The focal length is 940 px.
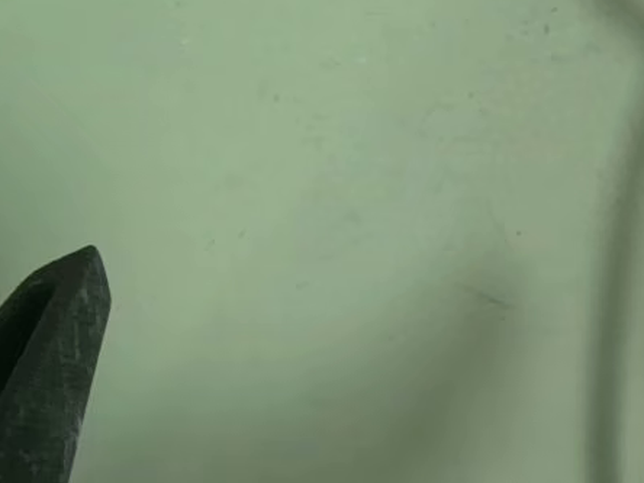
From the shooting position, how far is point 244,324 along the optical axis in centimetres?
20.6

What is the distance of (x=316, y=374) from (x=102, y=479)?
2.14 inches

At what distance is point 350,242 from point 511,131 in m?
0.04

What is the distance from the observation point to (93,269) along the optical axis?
0.401 feet

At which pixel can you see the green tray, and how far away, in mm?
(258, 151), 204 mm

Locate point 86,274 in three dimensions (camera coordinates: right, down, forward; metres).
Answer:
(-0.029, 0.004, 0.119)

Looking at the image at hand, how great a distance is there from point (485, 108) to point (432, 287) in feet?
0.13

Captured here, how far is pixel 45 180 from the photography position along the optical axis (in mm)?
210

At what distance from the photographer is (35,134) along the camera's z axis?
21.0cm

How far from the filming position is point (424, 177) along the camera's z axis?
0.20 meters

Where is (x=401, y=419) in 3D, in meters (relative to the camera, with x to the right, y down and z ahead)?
(0.018, 0.039, 0.202)

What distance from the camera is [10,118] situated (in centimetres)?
21.1

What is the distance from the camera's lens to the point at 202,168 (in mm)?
206

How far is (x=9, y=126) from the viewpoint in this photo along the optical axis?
0.692 ft

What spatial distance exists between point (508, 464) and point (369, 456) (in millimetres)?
31
